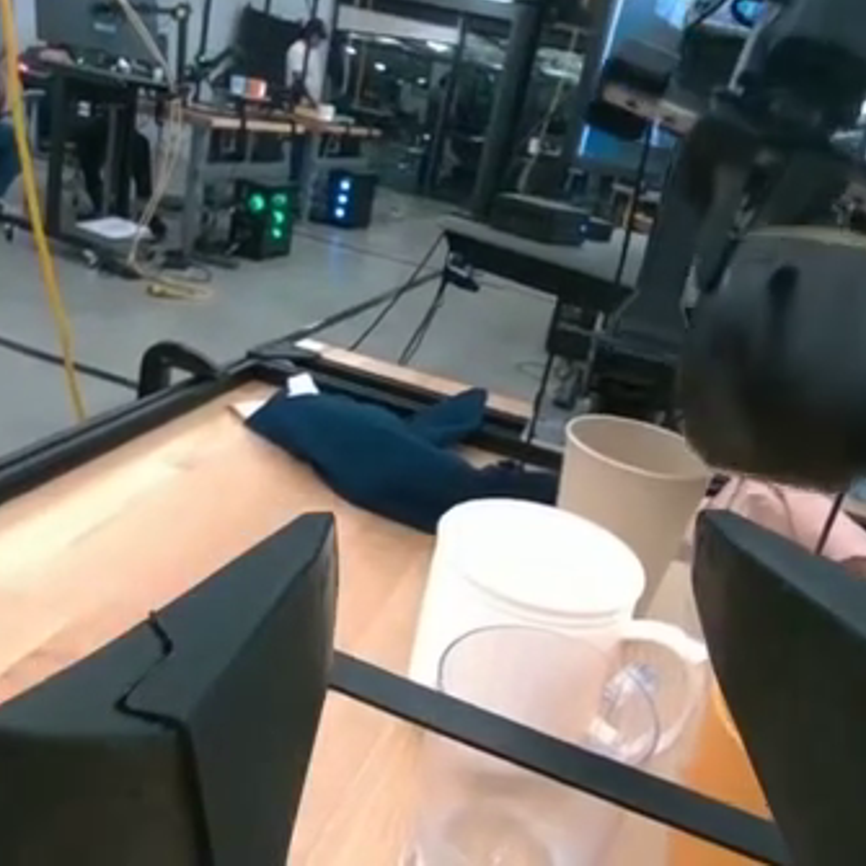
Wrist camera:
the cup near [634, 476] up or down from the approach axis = Down.
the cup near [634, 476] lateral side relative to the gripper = Right.
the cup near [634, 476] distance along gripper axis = 273mm.
